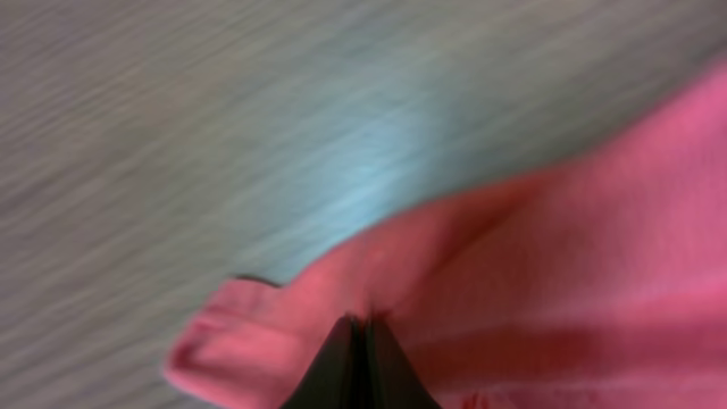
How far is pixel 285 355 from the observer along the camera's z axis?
0.427 feet

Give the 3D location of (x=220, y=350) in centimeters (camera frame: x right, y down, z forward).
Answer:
(-5.1, 5.4, 13.5)

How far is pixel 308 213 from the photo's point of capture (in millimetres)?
132

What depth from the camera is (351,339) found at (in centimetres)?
7.9

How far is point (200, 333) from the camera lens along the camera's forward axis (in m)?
0.136

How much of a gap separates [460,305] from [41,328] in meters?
0.168

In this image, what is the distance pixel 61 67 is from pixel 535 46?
0.597 ft

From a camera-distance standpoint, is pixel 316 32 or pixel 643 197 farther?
pixel 316 32

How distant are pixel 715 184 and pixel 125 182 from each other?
199mm

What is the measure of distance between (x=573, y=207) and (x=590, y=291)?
0.086 feet

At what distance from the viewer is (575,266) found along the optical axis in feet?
0.369

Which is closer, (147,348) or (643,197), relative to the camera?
(643,197)

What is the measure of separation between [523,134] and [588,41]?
3.6 cm

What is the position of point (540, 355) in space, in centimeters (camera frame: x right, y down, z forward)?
(5.7, 4.8, 11.5)

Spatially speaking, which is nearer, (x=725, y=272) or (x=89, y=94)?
(x=725, y=272)

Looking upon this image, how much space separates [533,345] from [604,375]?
2.3 cm

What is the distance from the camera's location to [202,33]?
13.9 centimetres

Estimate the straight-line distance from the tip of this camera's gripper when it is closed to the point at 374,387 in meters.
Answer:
0.034

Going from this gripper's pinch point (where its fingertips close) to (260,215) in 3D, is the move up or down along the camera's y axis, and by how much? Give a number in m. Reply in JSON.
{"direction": "up", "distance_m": 0.030}

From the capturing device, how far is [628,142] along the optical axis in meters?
0.113

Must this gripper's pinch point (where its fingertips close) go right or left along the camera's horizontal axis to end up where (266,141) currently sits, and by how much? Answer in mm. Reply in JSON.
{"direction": "left", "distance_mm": 34}

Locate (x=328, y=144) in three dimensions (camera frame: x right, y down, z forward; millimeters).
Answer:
(-11, -21, 131)

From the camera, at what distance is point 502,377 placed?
11.7 cm

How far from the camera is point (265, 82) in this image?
13.5 cm

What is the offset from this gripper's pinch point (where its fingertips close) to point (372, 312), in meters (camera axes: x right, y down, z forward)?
(0.004, 0.002, 0.029)
